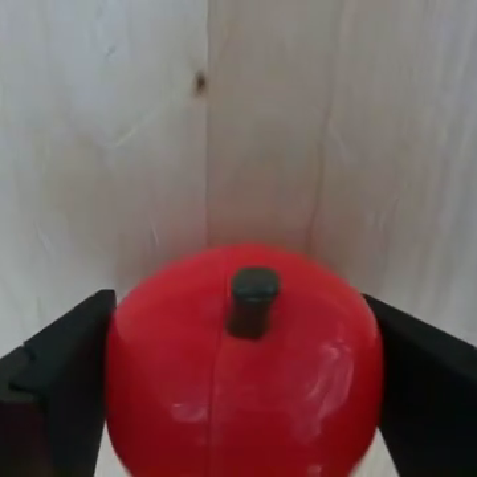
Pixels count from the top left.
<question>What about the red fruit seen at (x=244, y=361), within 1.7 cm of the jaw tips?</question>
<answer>No</answer>
